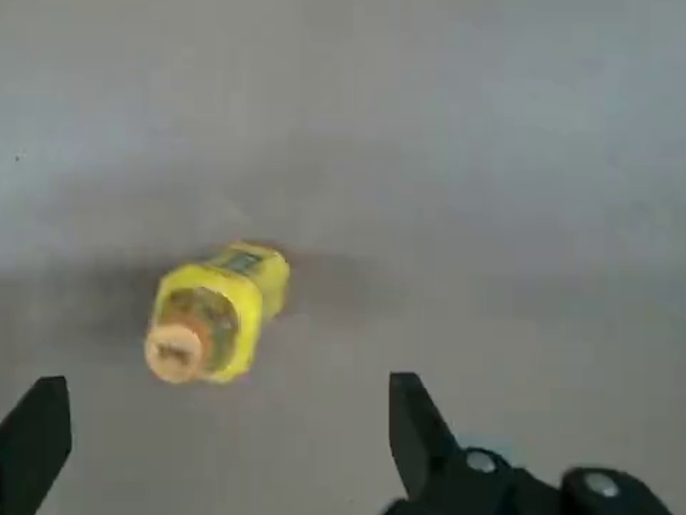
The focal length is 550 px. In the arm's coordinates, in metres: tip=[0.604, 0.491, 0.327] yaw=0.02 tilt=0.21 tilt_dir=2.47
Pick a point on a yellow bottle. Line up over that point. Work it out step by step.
Yellow bottle: at (216, 303)
Where the gripper would land: (316, 255)
Offset right in the picture ≈ -0.041 m
Offset up in the picture ≈ -0.006 m
Picture right, in the arm's axes = (cos(yaw), sin(yaw)) = (cos(0.02), sin(0.02)) = (1.000, 0.020)
Picture up, in the arm's axes = (-sin(yaw), cos(yaw)) = (-0.020, 1.000)
Move = offset right * picture right + offset up * picture up = -0.041 * (1.000, 0.020) + (-0.006) * (-0.020, 1.000) = (-0.041, -0.007) m
Target = tip + move = (0.604, 0.491) + (-0.041, -0.007) = (0.563, 0.484) m
Length of the move = sqrt((-0.041)^2 + (-0.007)^2) = 0.042 m
Already lined up (within 0.02 m)? 0.042 >= 0.02, so no
